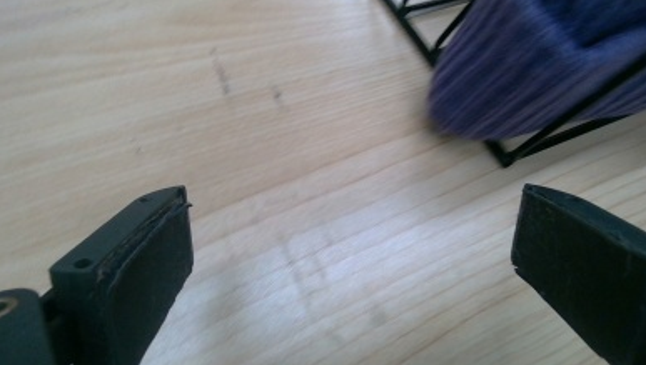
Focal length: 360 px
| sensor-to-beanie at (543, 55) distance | 10.4cm |
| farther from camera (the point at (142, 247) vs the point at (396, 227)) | the point at (396, 227) |
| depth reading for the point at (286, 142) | 15.5cm |
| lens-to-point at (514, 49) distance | 10.9cm |
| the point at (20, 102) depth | 15.6cm |
